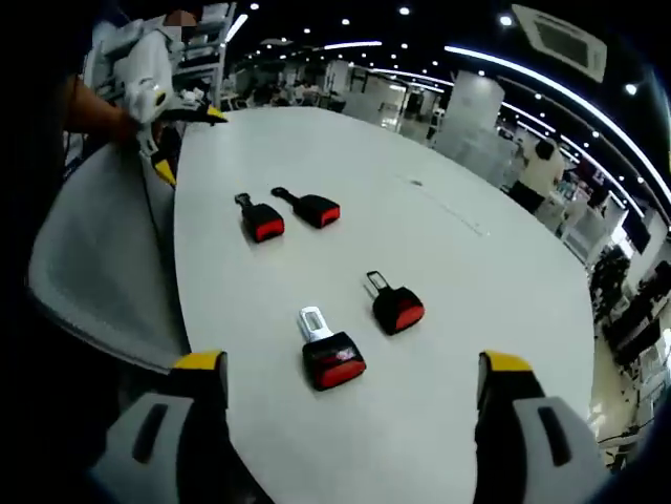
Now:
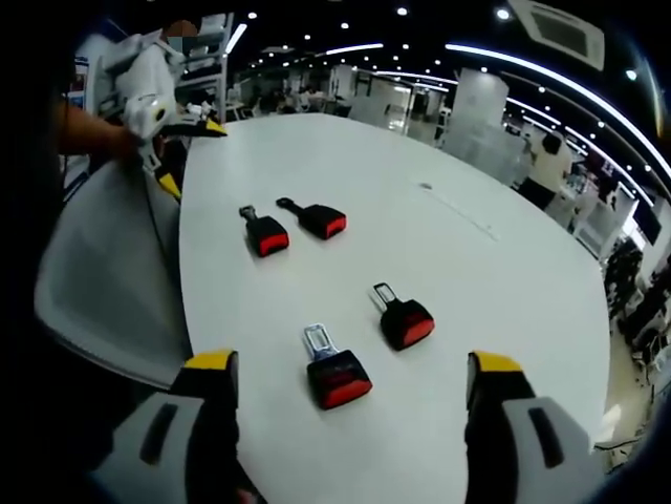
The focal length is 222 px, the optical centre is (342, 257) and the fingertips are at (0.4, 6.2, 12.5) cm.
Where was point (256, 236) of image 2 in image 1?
[252, 222]
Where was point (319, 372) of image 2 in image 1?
[313, 353]
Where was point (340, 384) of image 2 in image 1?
[334, 365]
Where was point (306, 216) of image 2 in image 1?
[301, 205]
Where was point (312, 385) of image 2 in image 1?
[307, 366]
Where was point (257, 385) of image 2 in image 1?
[250, 369]
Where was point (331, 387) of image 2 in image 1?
[325, 367]
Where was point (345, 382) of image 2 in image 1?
[340, 363]
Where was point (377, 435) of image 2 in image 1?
[373, 418]
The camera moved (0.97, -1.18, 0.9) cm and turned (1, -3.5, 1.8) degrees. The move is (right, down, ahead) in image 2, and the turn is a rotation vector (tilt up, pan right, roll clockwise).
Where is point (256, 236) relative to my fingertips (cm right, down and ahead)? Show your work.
Match in image 1: (252, 222)
Lens distortion: too large to triangulate
Depth ≈ 29.0 cm
Right of the camera ≈ -11.9 cm
Down from the camera ≈ -2.8 cm
Offset = (right, down, depth) - fingertips = (-11.9, -2.8, 29.0) - (0.4, 6.2, 12.5) = (-12.3, -9.0, 16.5) cm
Is that point where the fingertips would close? no
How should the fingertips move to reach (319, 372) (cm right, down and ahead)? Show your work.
Match in image 1: (313, 353)
Lens distortion: too large to triangulate
Depth ≈ 17.8 cm
Right of the camera ≈ -2.1 cm
Down from the camera ≈ 10.2 cm
Offset = (right, down, depth) - fingertips = (-2.1, 10.2, 17.8) - (0.4, 6.2, 12.5) = (-2.5, 4.0, 5.3) cm
Is that point where the fingertips would close? no
